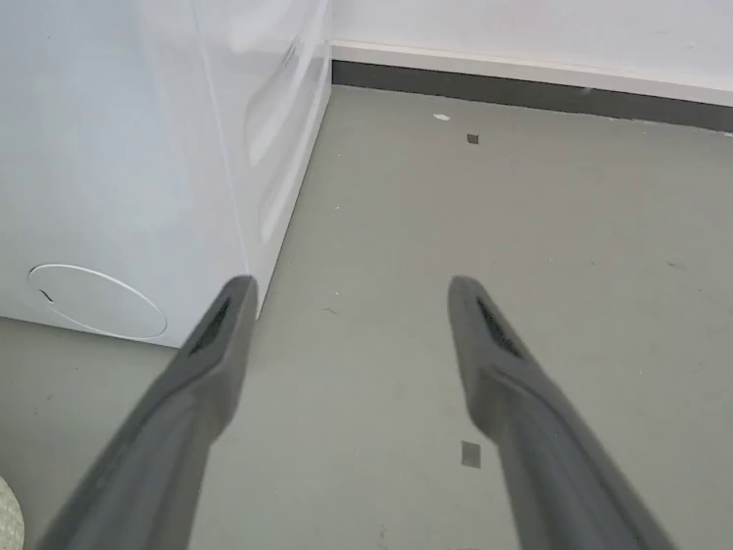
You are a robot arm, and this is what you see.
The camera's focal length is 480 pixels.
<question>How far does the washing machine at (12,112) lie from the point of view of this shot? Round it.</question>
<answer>Depth: 24 centimeters.</answer>
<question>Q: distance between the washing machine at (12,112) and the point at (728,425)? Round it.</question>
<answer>61 centimeters</answer>
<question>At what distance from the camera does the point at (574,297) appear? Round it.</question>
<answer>Roughly 54 centimeters.</answer>
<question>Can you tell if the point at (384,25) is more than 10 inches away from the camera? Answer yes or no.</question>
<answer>Yes.</answer>
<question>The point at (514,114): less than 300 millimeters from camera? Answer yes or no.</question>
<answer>No.</answer>
